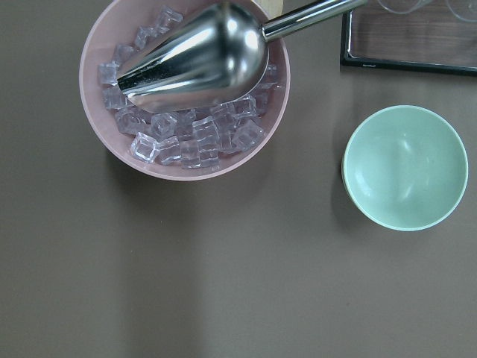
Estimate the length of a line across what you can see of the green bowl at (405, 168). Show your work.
Actual span ≈ 13.5 cm
Edge pixels: (361, 123), (450, 213)
Span in pixels = sqrt((450 - 361)^2 + (213 - 123)^2) = 127 px
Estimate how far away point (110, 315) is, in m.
0.403
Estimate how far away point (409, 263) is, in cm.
41.8
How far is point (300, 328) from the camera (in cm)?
40.9
